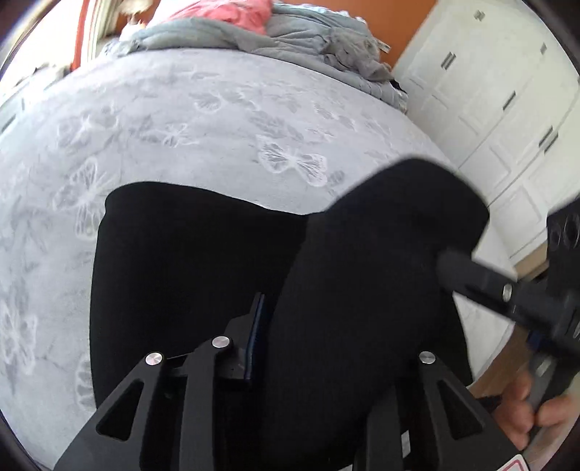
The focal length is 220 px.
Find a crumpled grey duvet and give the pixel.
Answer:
(307, 36)

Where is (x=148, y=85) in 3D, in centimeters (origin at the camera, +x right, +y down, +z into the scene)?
(-29.6, -32.8, 30.5)

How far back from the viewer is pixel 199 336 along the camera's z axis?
11.6 cm

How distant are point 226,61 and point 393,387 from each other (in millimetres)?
855

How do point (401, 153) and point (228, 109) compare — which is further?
point (401, 153)

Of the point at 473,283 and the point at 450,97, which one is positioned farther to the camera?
the point at 450,97

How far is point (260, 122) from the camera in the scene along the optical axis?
336 millimetres

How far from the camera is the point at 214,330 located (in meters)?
0.12

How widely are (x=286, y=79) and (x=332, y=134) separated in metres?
0.36

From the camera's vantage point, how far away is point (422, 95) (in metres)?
1.55

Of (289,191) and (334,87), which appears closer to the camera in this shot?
(289,191)

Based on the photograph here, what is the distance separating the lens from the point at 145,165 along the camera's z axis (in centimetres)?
19.9

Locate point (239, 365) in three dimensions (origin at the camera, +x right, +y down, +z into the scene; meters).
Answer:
(-0.018, 0.042, 0.068)

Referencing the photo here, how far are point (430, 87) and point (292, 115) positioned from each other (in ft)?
6.84

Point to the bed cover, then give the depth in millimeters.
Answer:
[218,126], 288 millimeters

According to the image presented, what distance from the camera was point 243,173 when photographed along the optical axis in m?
0.25

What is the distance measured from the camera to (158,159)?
211 millimetres

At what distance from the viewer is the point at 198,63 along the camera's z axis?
1.526 ft
